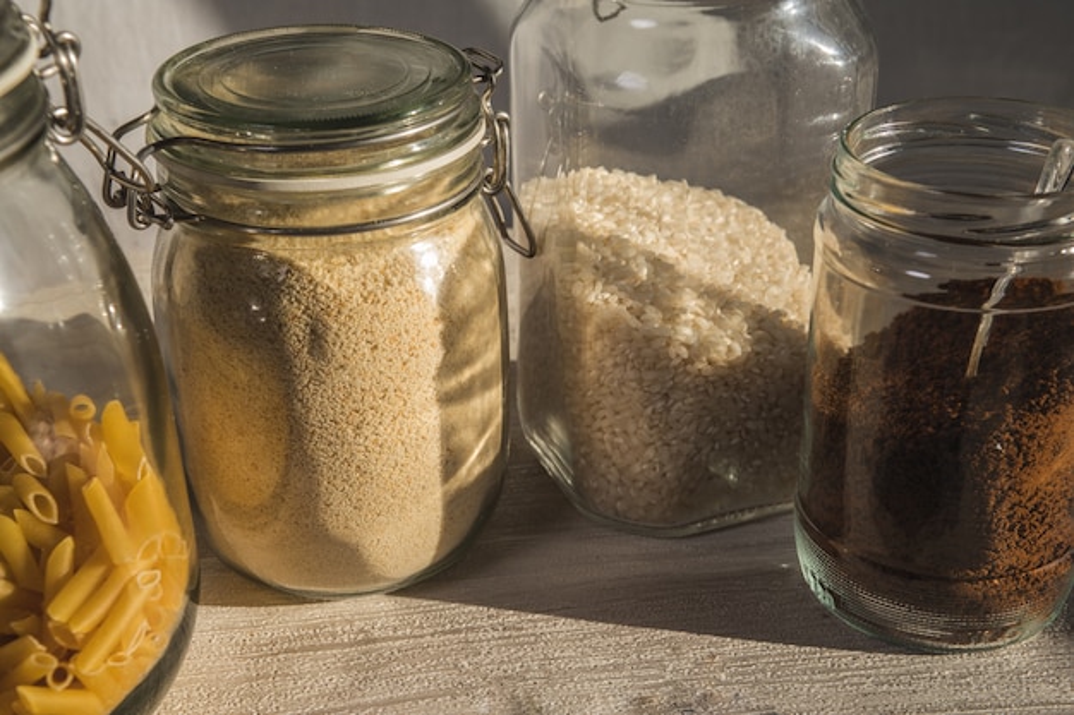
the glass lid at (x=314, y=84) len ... 91mm.
